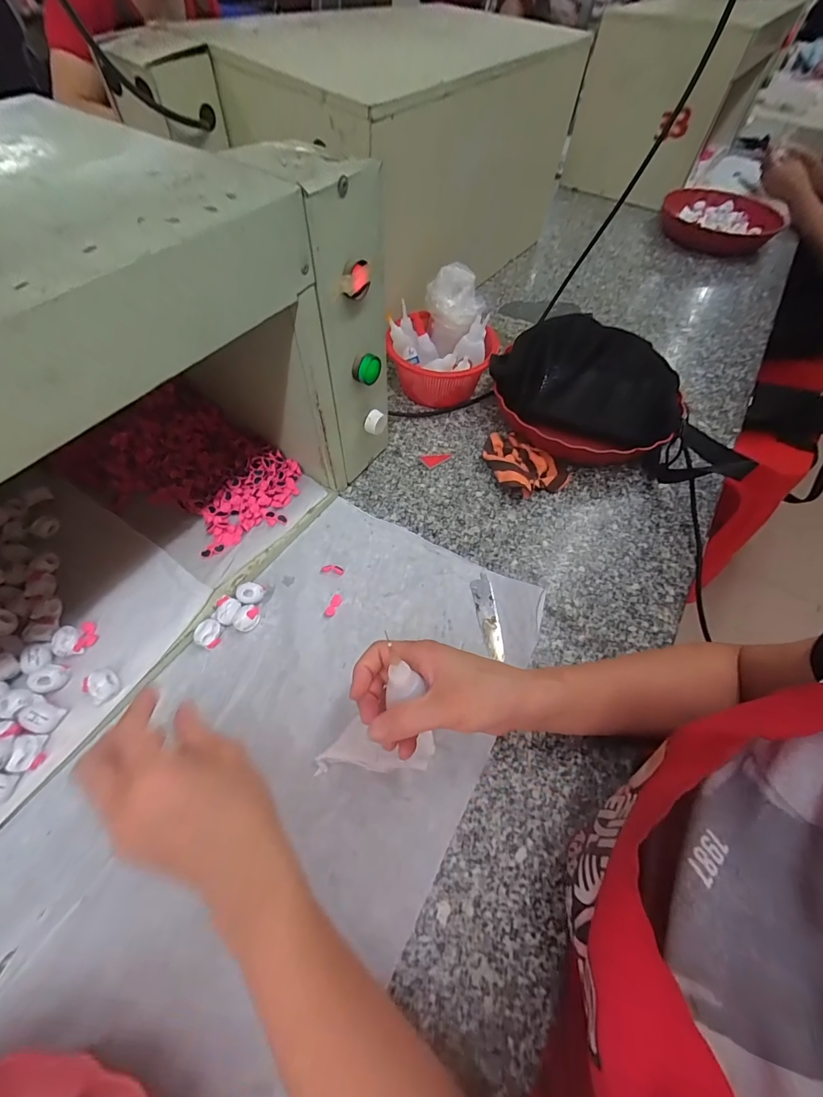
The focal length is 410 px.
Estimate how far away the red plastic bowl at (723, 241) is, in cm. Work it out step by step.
Edges: (660, 208), (783, 230)
Actual span ~ 27.4 cm
Span in pixels = sqrt((783 - 660)**2 + (230 - 208)**2) = 125 px
Depth = focal length * actual span / span in pixels = 410 * 27.4 / 125 = 89.9 cm
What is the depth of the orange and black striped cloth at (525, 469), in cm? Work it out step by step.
Edges: (487, 439), (565, 484)
Actual span ~ 11.4 cm
Span in pixels = sqrt((565 - 487)**2 + (484 - 439)**2) = 90 px
Depth = focal length * actual span / span in pixels = 410 * 11.4 / 90 = 51.9 cm
